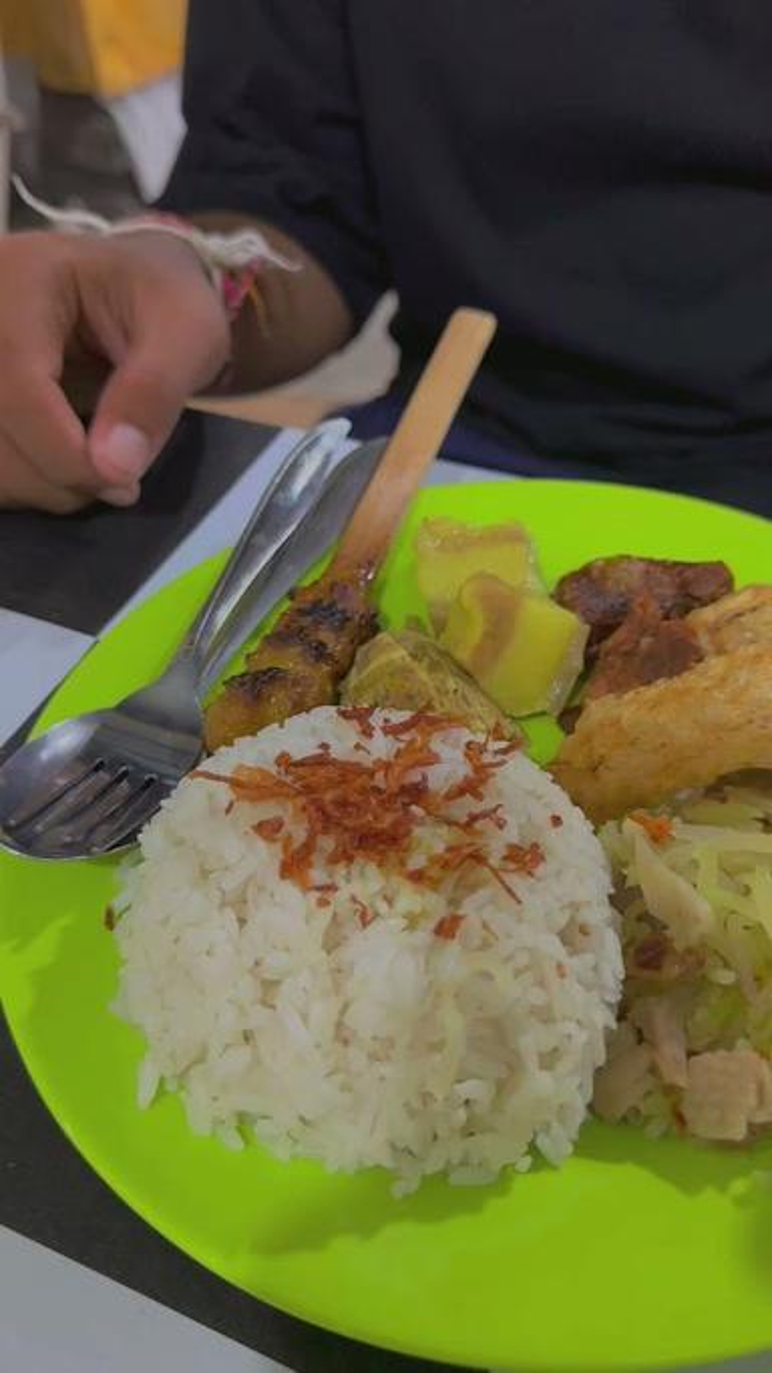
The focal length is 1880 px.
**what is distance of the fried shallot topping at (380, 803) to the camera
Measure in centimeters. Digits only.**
41.5

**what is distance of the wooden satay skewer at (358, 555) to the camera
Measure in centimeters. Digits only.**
52.6

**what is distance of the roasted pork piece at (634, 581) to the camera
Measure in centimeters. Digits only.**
50.4

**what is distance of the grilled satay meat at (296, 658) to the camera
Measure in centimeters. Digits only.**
48.6

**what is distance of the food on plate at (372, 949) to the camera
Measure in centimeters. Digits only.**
40.0

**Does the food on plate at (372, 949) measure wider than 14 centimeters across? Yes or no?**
No.

